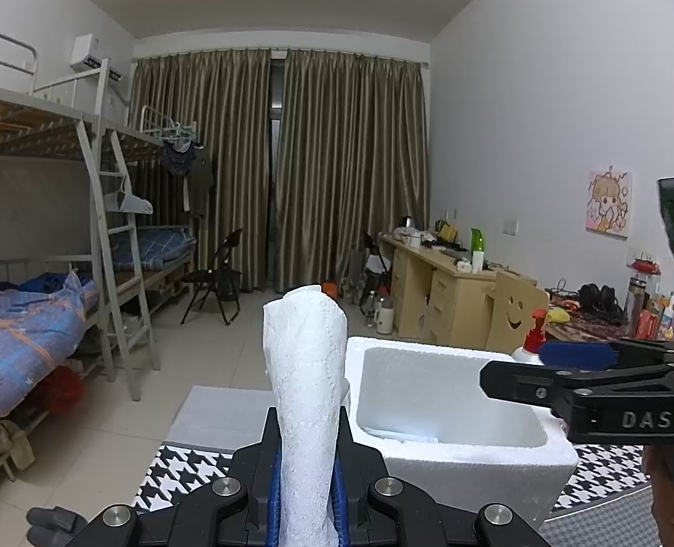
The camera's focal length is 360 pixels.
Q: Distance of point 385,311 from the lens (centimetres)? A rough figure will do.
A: 293 centimetres or so.
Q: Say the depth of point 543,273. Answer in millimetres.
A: I'd estimate 1877 millimetres.
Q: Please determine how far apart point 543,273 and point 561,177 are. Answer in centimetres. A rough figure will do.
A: About 57 centimetres.
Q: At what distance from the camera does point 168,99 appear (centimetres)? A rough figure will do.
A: I'd say 337 centimetres.
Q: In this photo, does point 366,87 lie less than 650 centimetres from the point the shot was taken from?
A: yes
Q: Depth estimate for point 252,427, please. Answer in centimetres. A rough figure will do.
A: 44 centimetres.
